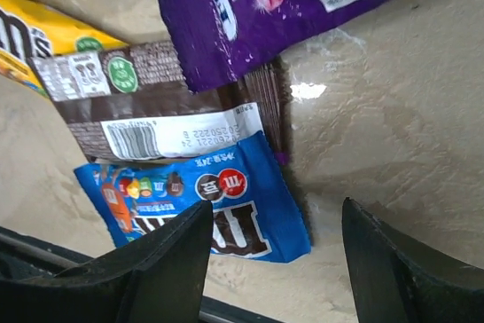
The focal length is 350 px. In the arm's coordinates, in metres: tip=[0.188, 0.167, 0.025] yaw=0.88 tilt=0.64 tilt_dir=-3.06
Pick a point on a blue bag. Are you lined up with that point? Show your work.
Blue bag: at (259, 225)
Spot straight below the gripper: (281, 201)
Error right in the image ≈ -0.008 m
Error up in the image ≈ -0.012 m
Image right, in the arm's axes = (cos(yaw), sin(yaw)) = (cos(0.88), sin(0.88)) = (0.637, 0.771)
Image up, in the arm's axes = (-sin(yaw), cos(yaw)) = (-0.771, 0.637)
Move = error right × image right + error up × image up = -0.008 × (0.637, 0.771) + (-0.012) × (-0.771, 0.637) = (0.004, -0.014) m
New position = tip + move = (0.188, 0.167) + (0.004, -0.014) = (0.192, 0.153) m
Distance to move = √(0.004² + (-0.014)²) = 0.015 m
Lined up (within 0.02 m)? 0.015 < 0.02, so yes
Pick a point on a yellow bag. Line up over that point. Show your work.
Yellow bag: at (27, 28)
Spot straight below the gripper: (281, 201)
Error right in the image ≈ -0.132 m
Error up in the image ≈ 0.069 m
Image right, in the arm's axes = (cos(yaw), sin(yaw)) = (cos(0.88), sin(0.88)) = (0.637, 0.771)
Image up, in the arm's axes = (-sin(yaw), cos(yaw)) = (-0.771, 0.637)
Move = error right × image right + error up × image up = -0.132 × (0.637, 0.771) + 0.069 × (-0.771, 0.637) = (-0.137, -0.058) m
New position = tip + move = (0.188, 0.167) + (-0.137, -0.058) = (0.051, 0.109) m
Distance to move = √((-0.137)² + (-0.058)²) = 0.149 m
Lined up before the move (within 0.02 m)? 0.149 ≥ 0.02, so no
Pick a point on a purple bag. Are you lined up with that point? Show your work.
Purple bag: at (238, 4)
Spot straight below the gripper: (281, 201)
Error right in the image ≈ -0.008 m
Error up in the image ≈ 0.078 m
Image right, in the arm's axes = (cos(yaw), sin(yaw)) = (cos(0.88), sin(0.88)) = (0.637, 0.771)
Image up, in the arm's axes = (-sin(yaw), cos(yaw)) = (-0.771, 0.637)
Move = error right × image right + error up × image up = -0.008 × (0.637, 0.771) + 0.078 × (-0.771, 0.637) = (-0.065, 0.044) m
New position = tip + move = (0.188, 0.167) + (-0.065, 0.044) = (0.123, 0.211) m
Distance to move = √((-0.065)² + 0.044²) = 0.078 m
Lined up (within 0.02 m)? 0.078 ≥ 0.02, so no
